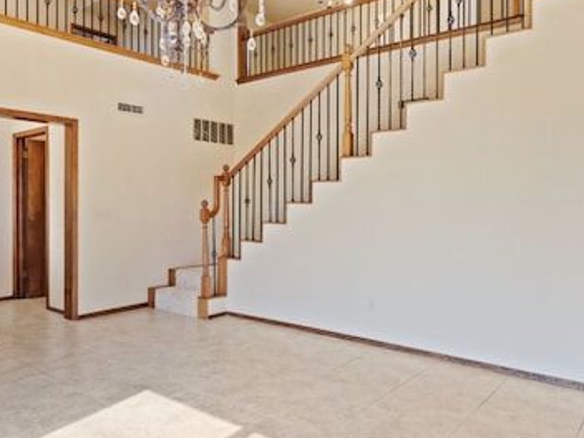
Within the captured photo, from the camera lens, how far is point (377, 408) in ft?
10.4

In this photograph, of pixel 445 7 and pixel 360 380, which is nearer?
pixel 360 380

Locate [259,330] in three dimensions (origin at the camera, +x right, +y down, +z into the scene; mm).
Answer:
(-360, 1172, 5032)

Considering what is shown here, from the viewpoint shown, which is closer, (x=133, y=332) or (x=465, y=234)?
(x=465, y=234)

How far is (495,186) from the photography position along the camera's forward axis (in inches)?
154

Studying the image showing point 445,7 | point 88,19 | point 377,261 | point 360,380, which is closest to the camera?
point 360,380

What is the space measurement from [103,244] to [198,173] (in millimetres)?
1768

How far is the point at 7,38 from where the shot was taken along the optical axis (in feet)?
15.0

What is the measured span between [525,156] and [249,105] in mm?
4287

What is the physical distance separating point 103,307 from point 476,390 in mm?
4044

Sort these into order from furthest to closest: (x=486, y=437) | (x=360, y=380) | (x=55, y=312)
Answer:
(x=55, y=312)
(x=360, y=380)
(x=486, y=437)

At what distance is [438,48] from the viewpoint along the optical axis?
5460 millimetres

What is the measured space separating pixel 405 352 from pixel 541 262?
4.52 feet

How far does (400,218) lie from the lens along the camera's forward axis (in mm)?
4394

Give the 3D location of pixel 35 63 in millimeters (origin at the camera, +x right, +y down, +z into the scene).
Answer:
(-2719, -1637, 4794)

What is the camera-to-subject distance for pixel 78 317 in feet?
17.3

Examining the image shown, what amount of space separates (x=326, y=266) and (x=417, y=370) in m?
1.39

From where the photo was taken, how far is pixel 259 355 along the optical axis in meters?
4.19

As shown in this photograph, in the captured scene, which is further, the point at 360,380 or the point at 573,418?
the point at 360,380

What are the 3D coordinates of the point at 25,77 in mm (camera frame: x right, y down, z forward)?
(-2778, -1473, 4711)

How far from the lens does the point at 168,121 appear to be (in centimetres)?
622

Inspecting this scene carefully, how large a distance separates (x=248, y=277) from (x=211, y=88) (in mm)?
2965

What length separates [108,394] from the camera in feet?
10.7
